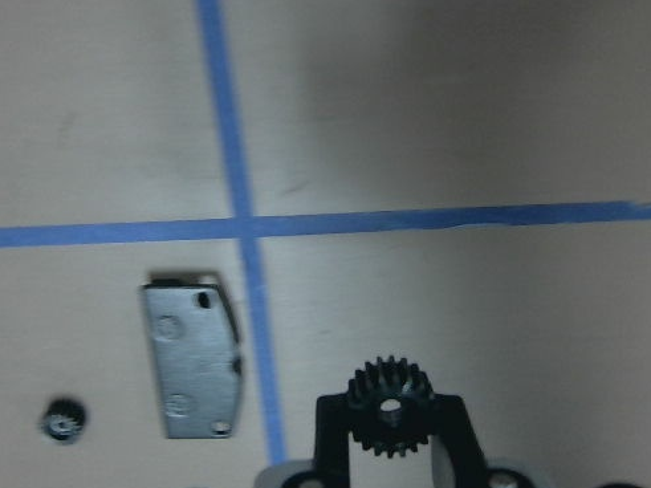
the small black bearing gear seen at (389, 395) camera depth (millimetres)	150
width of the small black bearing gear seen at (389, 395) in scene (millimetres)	21
